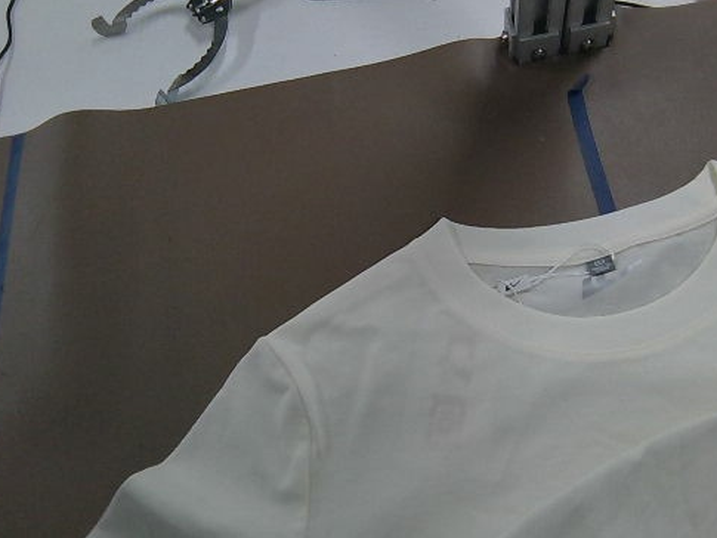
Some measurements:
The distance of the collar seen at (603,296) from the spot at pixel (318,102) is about 237 millimeters.
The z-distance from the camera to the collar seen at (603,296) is 385 millimeters.
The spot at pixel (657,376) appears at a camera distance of 360 millimeters.
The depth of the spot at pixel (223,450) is 384 millimeters.
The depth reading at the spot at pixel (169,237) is 457 millimeters.
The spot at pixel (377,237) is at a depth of 429 millimeters.
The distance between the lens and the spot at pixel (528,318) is 386 millimeters.
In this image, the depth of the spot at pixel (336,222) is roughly 440 millimeters.
